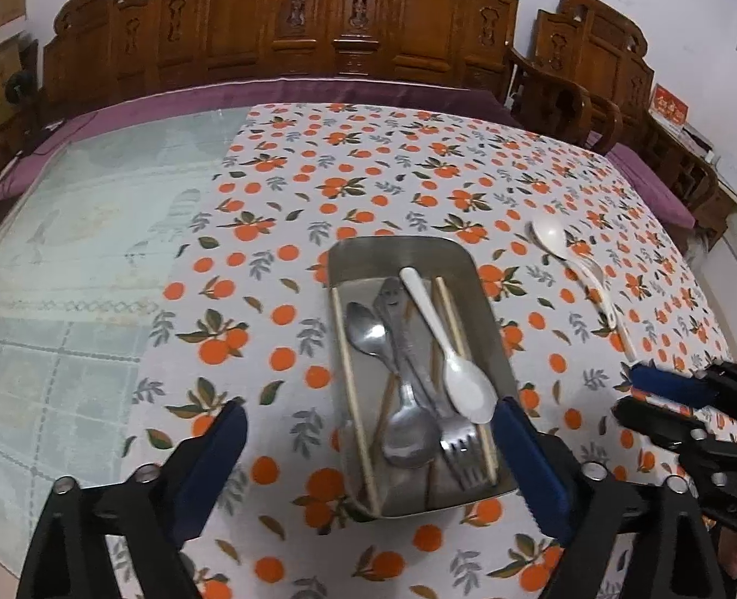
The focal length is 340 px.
Compare point (287, 452) with point (541, 388): which one is closer to the camera? Reply in plain English.
=> Between point (287, 452) and point (541, 388), the lens is nearest to point (287, 452).
What's the camera depth reading for point (573, 268)? Reply in plain English.
=> From the lens, point (573, 268) is about 36.6 centimetres away.
In terms of distance from the camera, does point (174, 248) exceed point (386, 412)?
=> yes
How far does point (367, 130) lie from the point of view of this shot? Reply in plain English.
=> The camera is separated from point (367, 130) by 51.1 centimetres.
From this vantage point, how far off is point (519, 268)? Reply in plain English.
=> Point (519, 268) has a depth from the camera of 35.0 centimetres.
Kindly provide the distance between point (287, 452) and point (519, 268). Reply in plain English.
=> A straight line from point (287, 452) to point (519, 268) would be 30.1 centimetres long.
